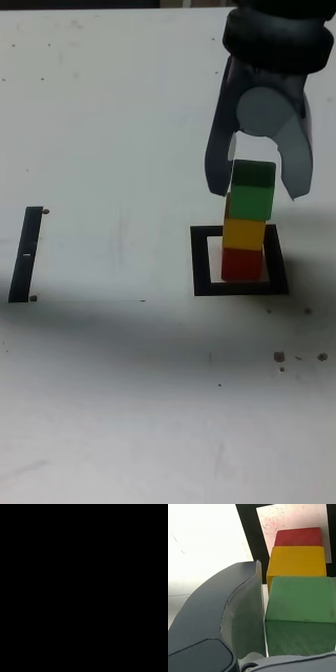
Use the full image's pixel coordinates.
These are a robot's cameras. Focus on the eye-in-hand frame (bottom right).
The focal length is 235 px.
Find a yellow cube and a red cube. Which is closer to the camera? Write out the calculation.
Yellow cube: at (296, 561), depth ≈ 17.0 cm
Red cube: at (298, 537), depth ≈ 20.4 cm
Comparison: 17.0 < 20.4
Closer to the camera: yellow cube
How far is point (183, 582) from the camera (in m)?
0.290
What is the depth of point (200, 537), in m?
0.244
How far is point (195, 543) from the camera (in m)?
0.249
